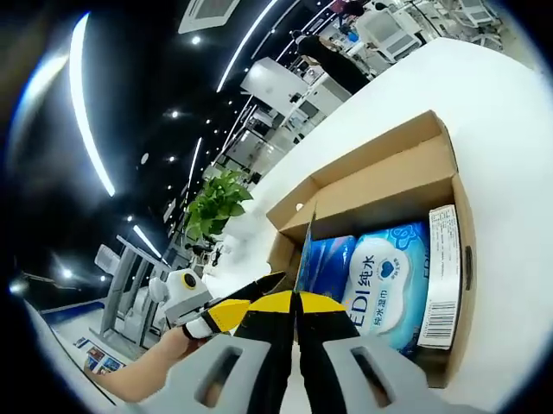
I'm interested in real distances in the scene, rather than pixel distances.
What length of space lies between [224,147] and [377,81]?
538.8cm

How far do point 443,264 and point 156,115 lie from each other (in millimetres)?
3706

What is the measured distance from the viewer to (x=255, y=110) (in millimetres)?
4952

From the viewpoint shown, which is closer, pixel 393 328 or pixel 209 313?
pixel 393 328

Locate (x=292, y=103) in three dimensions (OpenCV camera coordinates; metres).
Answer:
(0.037, -3.162, 4.638)

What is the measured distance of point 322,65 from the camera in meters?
1.822

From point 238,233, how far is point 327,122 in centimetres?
66.7

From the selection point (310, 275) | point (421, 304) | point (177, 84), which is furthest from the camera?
point (177, 84)

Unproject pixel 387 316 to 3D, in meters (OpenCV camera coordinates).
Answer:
(0.082, 0.090, 0.120)

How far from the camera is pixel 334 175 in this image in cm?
36.5

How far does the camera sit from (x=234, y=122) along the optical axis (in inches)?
197.87

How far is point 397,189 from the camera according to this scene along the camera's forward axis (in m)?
0.153

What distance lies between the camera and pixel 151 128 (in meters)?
2.296

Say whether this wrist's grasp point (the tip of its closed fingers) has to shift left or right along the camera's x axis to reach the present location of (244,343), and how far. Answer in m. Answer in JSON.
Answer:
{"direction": "left", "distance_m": 0.028}

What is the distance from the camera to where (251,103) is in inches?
191.42

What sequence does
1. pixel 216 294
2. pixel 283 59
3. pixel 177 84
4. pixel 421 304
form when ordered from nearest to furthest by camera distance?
pixel 421 304 < pixel 216 294 < pixel 177 84 < pixel 283 59

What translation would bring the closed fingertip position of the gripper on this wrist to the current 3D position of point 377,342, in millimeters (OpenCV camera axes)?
(21, -6, -78)

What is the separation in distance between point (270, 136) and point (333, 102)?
3.129m

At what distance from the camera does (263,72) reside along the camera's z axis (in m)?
4.086

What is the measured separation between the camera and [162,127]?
2.600 metres

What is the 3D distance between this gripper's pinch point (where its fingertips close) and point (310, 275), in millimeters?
122

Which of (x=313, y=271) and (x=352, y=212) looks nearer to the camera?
(x=352, y=212)

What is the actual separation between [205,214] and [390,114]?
0.752 metres

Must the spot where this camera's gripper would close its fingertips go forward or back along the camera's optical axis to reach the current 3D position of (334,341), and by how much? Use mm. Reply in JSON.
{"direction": "back", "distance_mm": 73}

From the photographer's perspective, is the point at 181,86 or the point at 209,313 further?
the point at 181,86

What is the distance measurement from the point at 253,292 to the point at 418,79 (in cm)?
64.2

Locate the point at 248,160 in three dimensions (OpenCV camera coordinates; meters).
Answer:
(-1.305, -1.540, 5.301)
